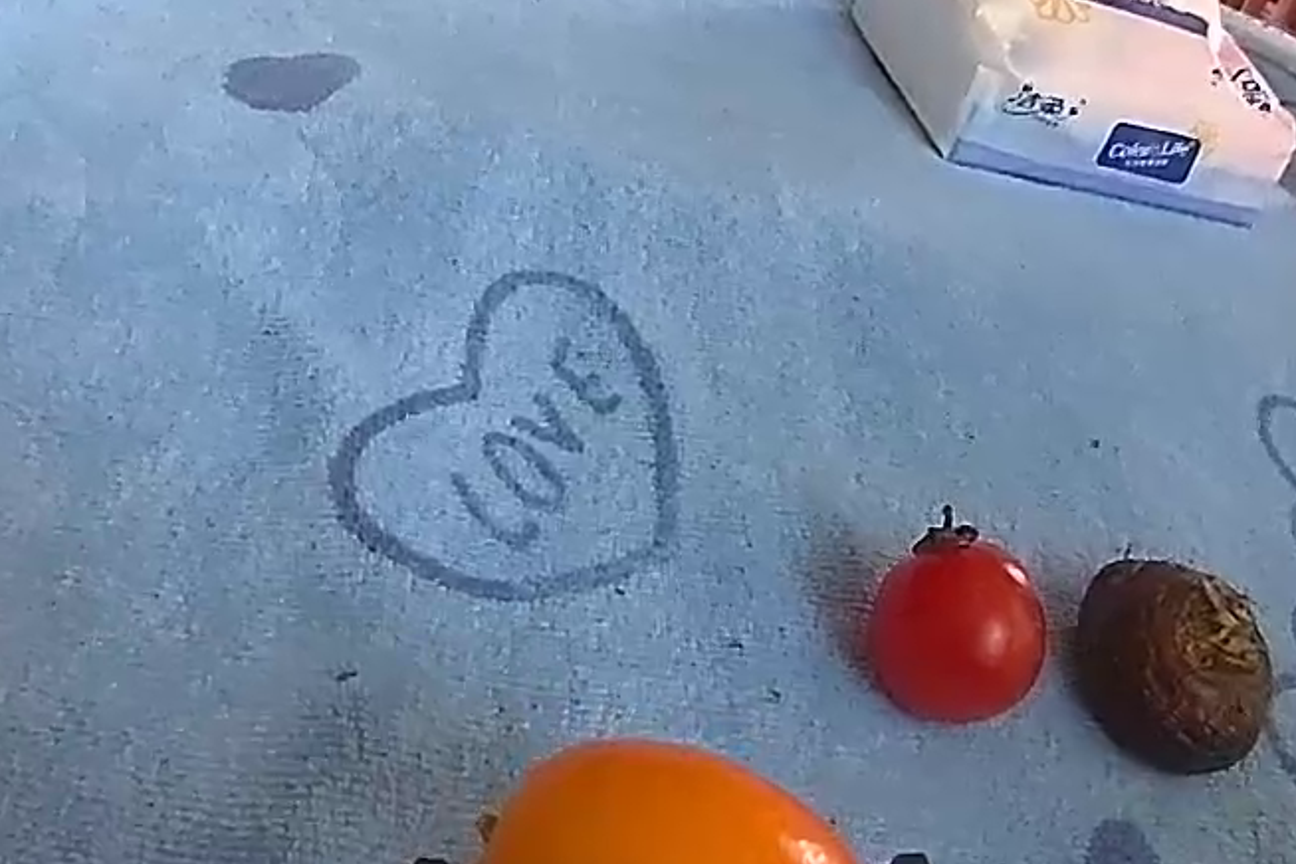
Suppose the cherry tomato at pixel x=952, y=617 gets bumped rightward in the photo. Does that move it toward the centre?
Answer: no
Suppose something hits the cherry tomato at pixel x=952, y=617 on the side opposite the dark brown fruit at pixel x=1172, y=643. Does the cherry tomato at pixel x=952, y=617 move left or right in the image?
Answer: right
